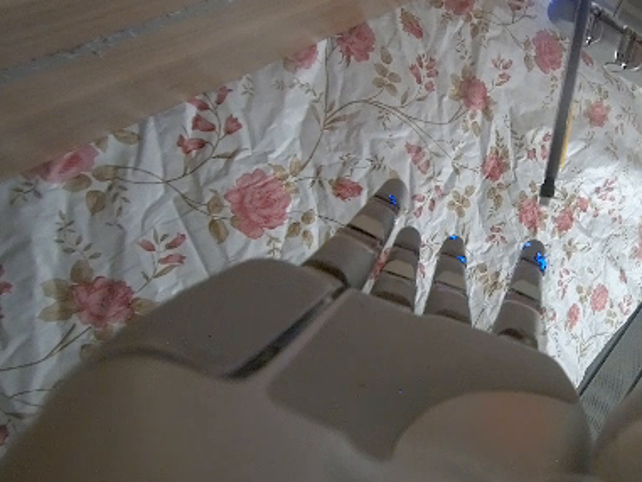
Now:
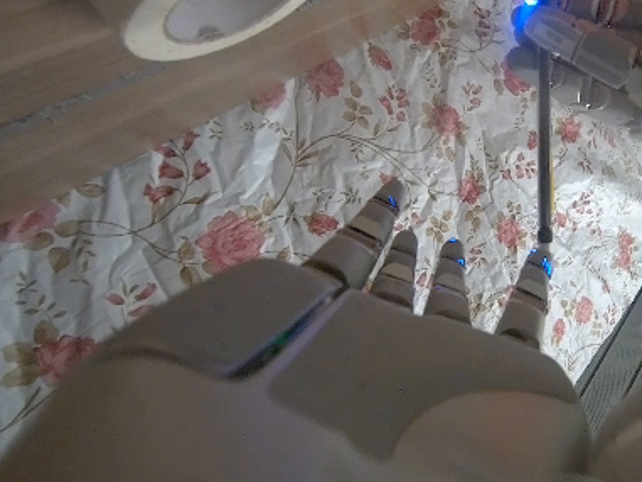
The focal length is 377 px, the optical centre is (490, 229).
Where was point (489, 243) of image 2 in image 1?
[509, 222]
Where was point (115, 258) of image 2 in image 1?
[148, 206]
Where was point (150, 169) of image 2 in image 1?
[184, 120]
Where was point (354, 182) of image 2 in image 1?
[380, 150]
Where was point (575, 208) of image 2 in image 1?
[598, 193]
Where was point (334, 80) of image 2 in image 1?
[365, 44]
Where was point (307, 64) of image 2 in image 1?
[340, 26]
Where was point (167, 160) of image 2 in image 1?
[200, 113]
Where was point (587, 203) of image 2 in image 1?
[610, 189]
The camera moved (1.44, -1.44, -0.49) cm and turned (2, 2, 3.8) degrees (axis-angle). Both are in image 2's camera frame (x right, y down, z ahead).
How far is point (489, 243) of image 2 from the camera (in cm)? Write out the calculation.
Match in image 1: (509, 222)
Lens distortion: small
Corrected for the turn = (509, 222) rotated by (-2, -2, -3.8) degrees = (496, 234)
Shift in y = 234 − 243 = -9 px, too small to triangulate
Estimated depth ≈ 74.9 cm
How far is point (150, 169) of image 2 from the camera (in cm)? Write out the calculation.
Match in image 1: (184, 120)
Lens distortion: small, but non-square pixels can throw off triangulation
Estimated depth ≈ 46.7 cm
